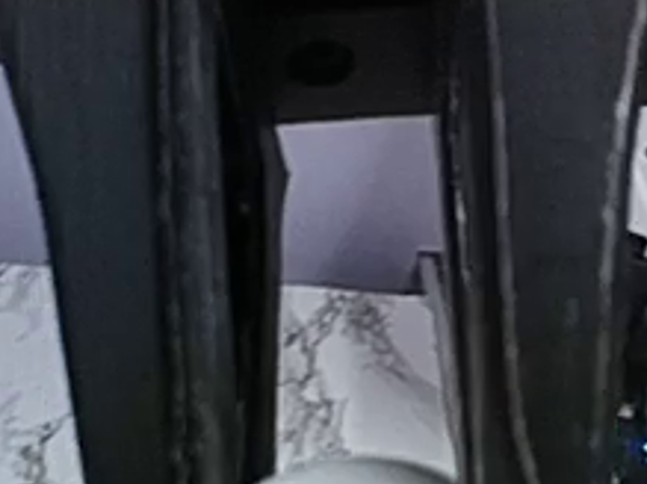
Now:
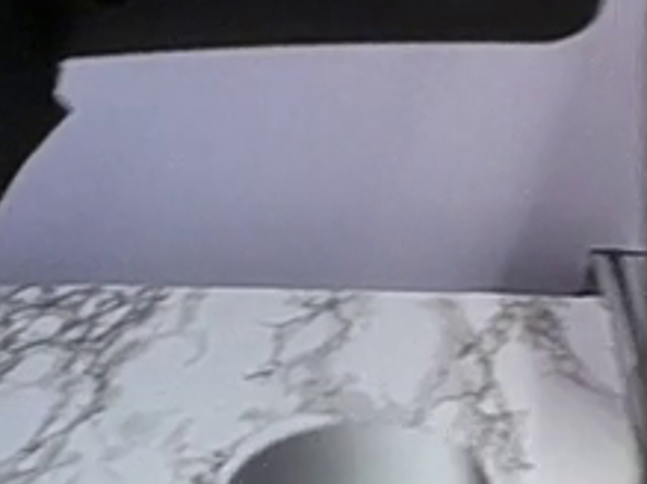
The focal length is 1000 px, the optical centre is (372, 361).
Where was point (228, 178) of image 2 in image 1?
hidden
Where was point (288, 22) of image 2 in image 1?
moved
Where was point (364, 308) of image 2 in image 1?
hidden
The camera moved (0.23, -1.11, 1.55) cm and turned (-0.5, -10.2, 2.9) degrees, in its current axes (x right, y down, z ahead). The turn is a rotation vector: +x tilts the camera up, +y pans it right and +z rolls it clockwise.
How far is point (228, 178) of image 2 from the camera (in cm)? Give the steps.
Same point in image 1: hidden, so can't triangulate
Depth: about 64.9 cm
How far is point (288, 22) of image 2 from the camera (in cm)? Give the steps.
Same point in image 1: it moved, so can't triangulate
Depth: about 8.8 cm
